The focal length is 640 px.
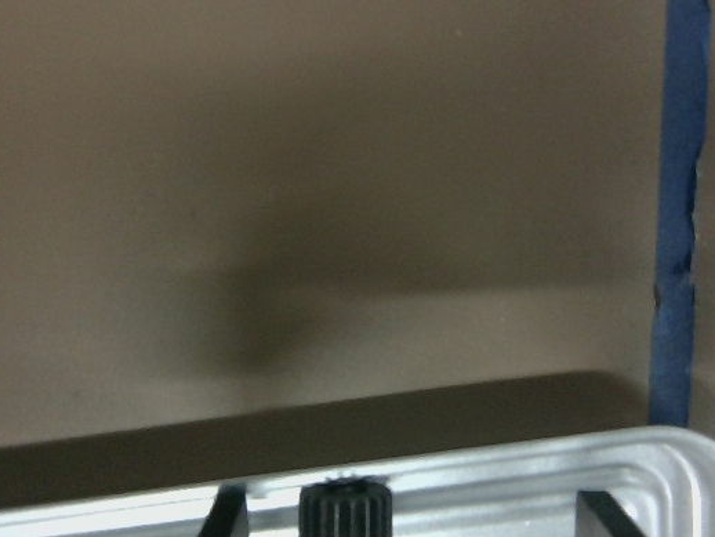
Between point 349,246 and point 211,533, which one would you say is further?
point 349,246

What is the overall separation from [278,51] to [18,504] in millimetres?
128

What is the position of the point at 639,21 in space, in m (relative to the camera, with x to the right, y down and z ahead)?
(0.062, -0.054, 0.142)

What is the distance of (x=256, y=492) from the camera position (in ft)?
0.503

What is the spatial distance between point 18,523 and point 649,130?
177 millimetres

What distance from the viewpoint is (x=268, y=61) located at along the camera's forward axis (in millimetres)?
142

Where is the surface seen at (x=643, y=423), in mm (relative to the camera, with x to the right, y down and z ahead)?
(71, 39, 159)

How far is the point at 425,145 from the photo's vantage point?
0.479 feet

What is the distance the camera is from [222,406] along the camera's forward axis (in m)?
0.156

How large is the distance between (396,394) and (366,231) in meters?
0.041

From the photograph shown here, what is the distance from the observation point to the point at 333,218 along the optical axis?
0.488 ft

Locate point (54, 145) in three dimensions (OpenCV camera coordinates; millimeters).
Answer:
(-68, -27, 145)

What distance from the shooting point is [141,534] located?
0.522 ft

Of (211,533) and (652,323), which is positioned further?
(652,323)

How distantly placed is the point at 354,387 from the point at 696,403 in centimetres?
8.5

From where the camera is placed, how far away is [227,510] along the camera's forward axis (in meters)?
0.140

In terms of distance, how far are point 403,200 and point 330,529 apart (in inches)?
2.98

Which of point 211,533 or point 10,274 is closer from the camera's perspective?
point 211,533

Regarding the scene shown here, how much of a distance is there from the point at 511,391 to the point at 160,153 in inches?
3.93

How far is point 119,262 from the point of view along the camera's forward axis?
0.491ft

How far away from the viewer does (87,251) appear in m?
0.149
